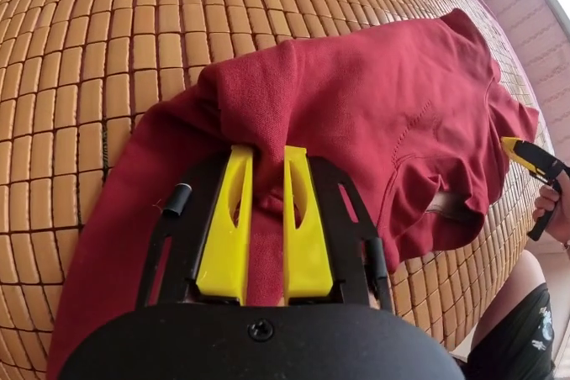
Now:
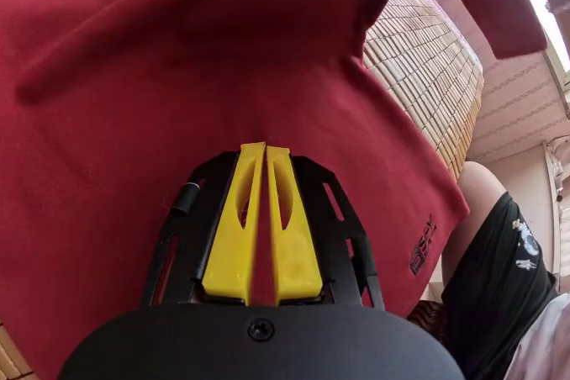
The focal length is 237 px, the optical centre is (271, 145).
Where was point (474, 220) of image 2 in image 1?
[512, 299]
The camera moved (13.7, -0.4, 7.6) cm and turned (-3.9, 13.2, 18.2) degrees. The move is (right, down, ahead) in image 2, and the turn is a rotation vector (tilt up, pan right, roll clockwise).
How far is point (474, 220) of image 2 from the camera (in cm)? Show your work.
In image 1: (512, 299)
Lens distortion: too large to triangulate
Depth ≈ 33.9 cm
